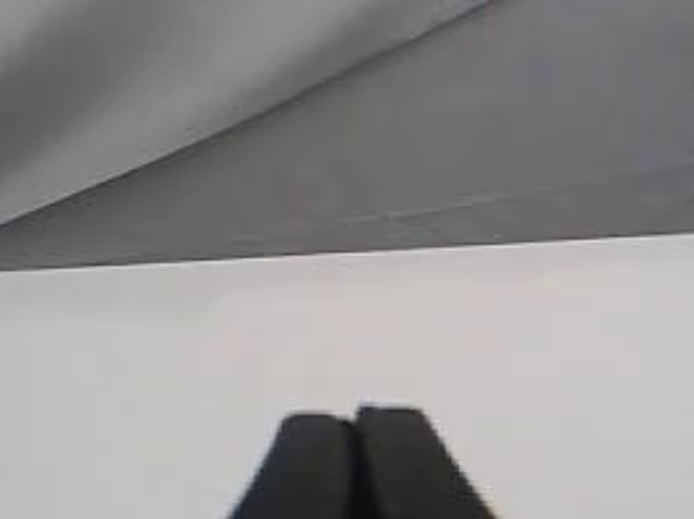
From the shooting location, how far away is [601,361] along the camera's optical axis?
40.5 centimetres

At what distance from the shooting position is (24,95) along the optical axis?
735mm

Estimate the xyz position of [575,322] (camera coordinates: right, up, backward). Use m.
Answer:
(0.076, -0.021, -0.427)

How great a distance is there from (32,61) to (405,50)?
8.31 inches

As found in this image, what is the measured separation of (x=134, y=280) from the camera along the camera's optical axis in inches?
19.30

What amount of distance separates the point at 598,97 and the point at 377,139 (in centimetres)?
12.8

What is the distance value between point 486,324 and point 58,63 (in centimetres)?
38.2

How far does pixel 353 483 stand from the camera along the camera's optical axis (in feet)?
0.329

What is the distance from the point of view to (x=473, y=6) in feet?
2.291

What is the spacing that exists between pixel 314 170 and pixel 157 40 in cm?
11.8

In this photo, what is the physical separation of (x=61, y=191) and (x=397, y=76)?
21.3 cm

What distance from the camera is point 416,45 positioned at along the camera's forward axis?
0.713 metres

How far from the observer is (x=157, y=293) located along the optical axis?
1.573ft

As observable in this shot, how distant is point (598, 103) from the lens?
2.378ft

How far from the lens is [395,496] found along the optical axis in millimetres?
98

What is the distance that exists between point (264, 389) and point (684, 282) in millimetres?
146

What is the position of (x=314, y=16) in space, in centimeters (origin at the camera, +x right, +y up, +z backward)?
(-1.8, 13.4, -70.3)

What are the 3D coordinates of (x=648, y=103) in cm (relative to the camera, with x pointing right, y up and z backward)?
(17.0, 8.9, -72.4)
